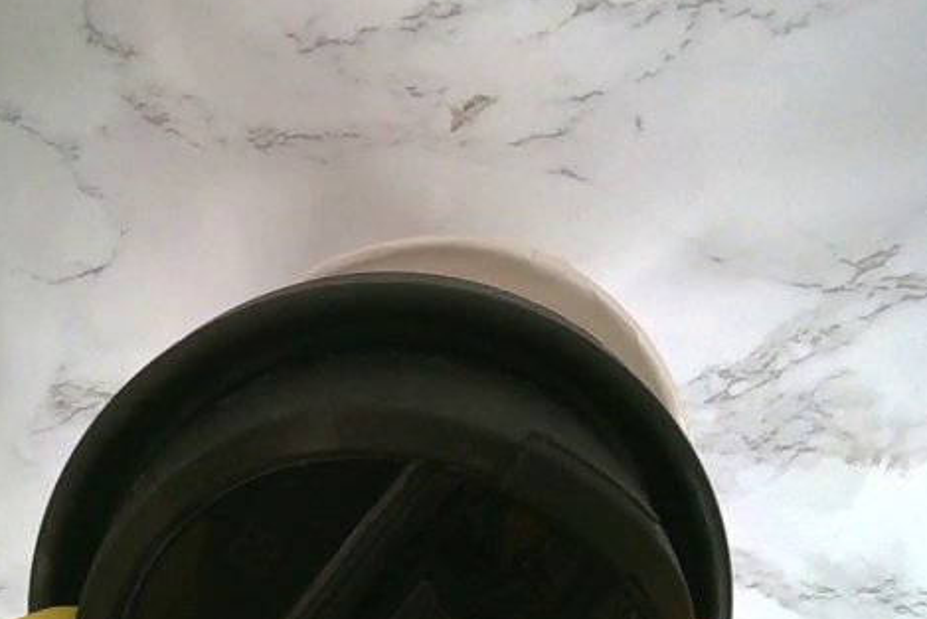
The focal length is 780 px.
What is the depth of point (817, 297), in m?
0.23
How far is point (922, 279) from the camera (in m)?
0.23
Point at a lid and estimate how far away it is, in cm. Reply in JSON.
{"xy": [386, 594], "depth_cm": 7.9}
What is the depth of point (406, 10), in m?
0.21
